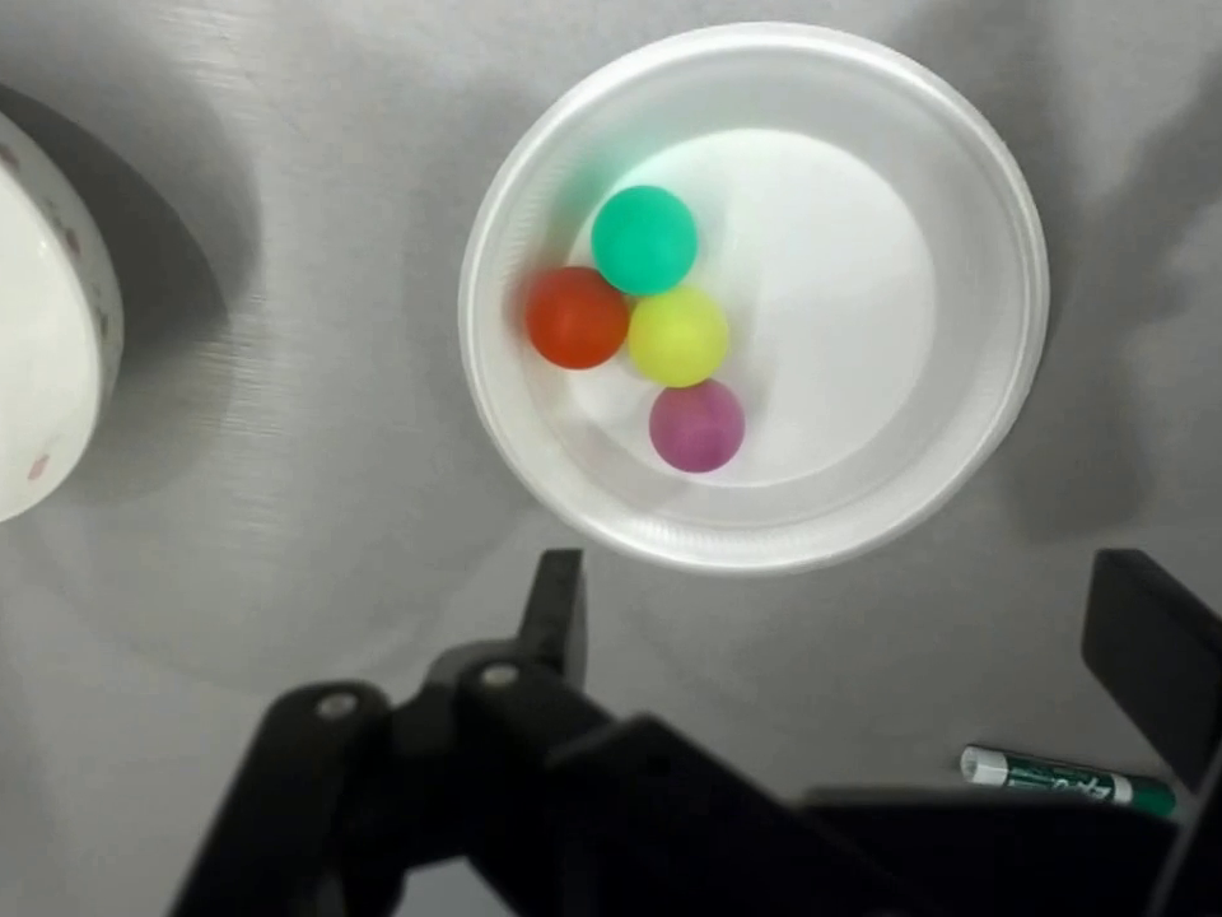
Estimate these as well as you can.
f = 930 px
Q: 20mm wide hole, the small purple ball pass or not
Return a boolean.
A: false
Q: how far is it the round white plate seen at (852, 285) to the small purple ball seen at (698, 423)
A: 82mm
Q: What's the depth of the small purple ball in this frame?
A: 364mm
